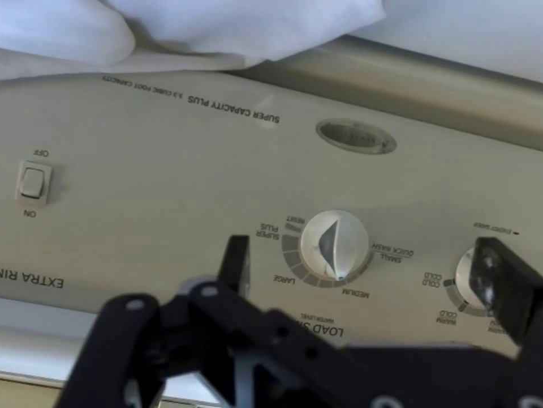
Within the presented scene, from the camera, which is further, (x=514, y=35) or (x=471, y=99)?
(x=471, y=99)

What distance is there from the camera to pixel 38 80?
0.737 feet

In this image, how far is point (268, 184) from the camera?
0.24 m

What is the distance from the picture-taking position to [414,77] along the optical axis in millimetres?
256

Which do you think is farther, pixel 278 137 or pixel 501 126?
pixel 501 126

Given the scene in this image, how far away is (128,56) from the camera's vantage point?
0.23 meters

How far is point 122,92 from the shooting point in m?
0.23

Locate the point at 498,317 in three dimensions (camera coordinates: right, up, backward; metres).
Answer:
(0.076, -0.038, -0.138)

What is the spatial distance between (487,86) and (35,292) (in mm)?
292

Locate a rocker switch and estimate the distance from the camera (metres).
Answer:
(32, 183), 0.224 metres

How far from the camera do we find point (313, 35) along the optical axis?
0.710ft

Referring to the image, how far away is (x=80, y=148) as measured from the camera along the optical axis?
0.747ft

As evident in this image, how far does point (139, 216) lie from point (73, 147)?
5.1 centimetres

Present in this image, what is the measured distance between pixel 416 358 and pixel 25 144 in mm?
221

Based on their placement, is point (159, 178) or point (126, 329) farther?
point (159, 178)

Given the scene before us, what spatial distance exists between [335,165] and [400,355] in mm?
162

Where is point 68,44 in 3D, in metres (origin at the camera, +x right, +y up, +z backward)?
(-0.095, 0.075, -0.197)

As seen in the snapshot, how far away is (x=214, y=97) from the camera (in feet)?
0.78
